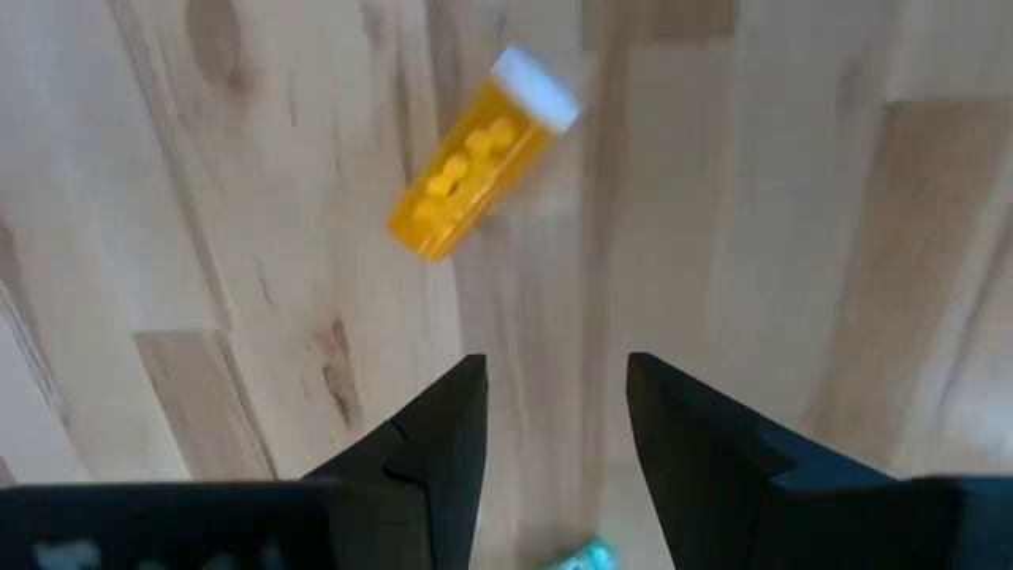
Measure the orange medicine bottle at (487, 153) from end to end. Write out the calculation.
Real size ≈ 6.6 cm
Endpoints: (414, 251), (546, 75)
Apparent size = sqrt((546 - 414)^2 + (251 - 75)^2) = 220 px
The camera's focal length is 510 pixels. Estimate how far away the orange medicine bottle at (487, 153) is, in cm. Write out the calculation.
Distance = focal length * real size / apparent size = 510 * 6.6 / 220 = 15.3 cm
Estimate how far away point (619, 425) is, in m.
0.20
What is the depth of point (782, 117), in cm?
15.3
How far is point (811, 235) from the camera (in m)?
0.17
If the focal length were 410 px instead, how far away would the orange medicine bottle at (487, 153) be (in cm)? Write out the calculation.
Distance = focal length * real size / apparent size = 410 * 6.6 / 220 = 12.3 cm
